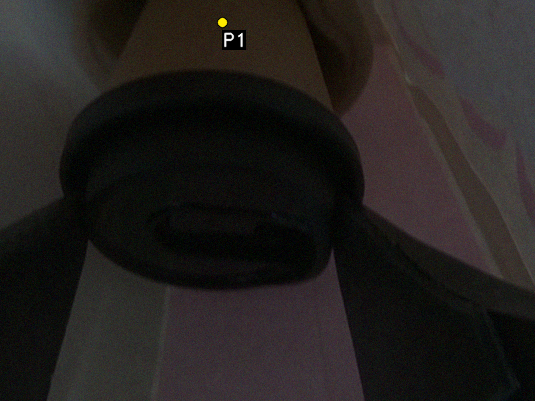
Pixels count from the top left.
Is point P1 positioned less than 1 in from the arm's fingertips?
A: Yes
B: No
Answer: B
